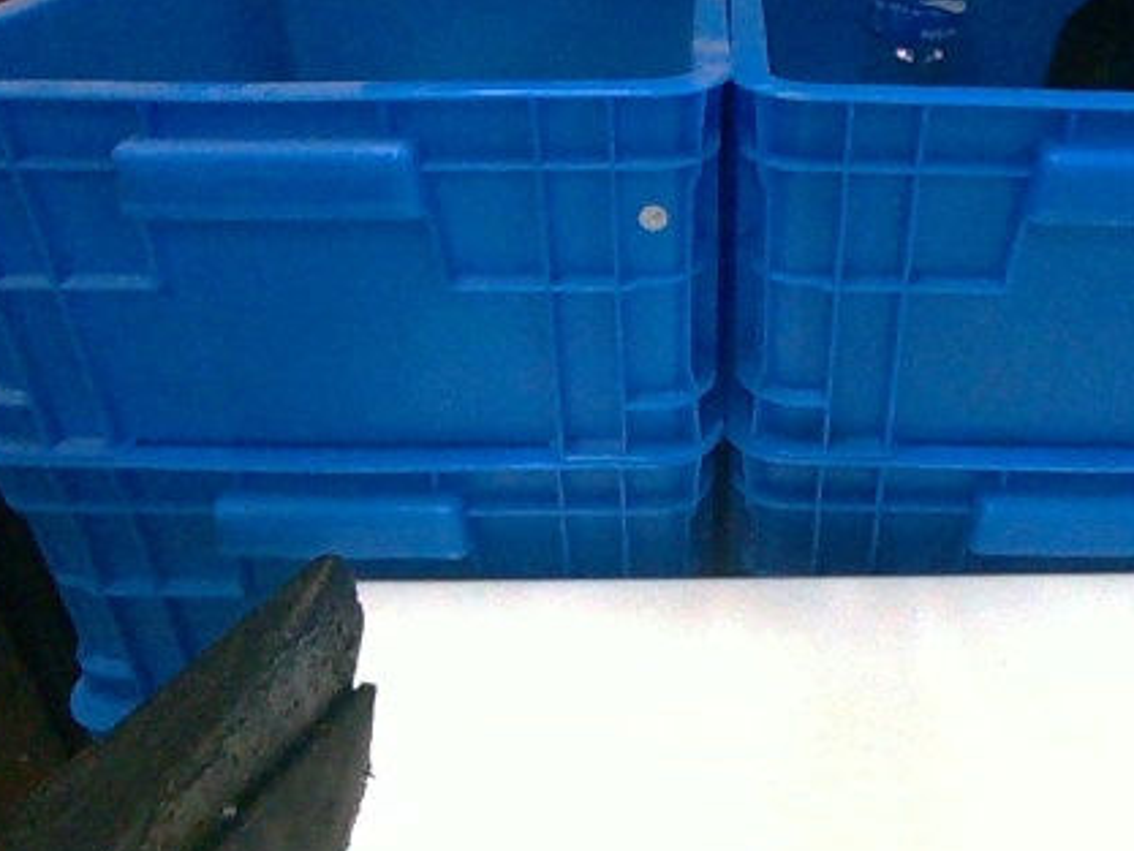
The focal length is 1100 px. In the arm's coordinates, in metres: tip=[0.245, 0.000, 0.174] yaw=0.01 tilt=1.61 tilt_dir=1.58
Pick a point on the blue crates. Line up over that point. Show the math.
Blue crates: pixel (732, 240)
Spot straight below the gripper: below the picture
Offset right in the picture ~ -0.005 m
Offset up in the picture ~ 0.335 m
Picture right, in the arm's axes = (cos(yaw), sin(yaw)) = (cos(0.01), sin(0.01)) = (1.000, 0.010)
Picture up, in the arm's axes = (-sin(yaw), cos(yaw)) = (-0.010, 1.000)
Move = offset right * picture right + offset up * picture up = -0.005 * (1.000, 0.010) + 0.335 * (-0.010, 1.000) = (-0.008, 0.335) m
Goal = tip + move = (0.245, 0.000) + (-0.008, 0.335) = (0.237, 0.335) m
Length of the move = sqrt((-0.008)**2 + 0.335**2) = 0.335 m
Already lined up (within 0.02 m)? 0.335 >= 0.02, so no
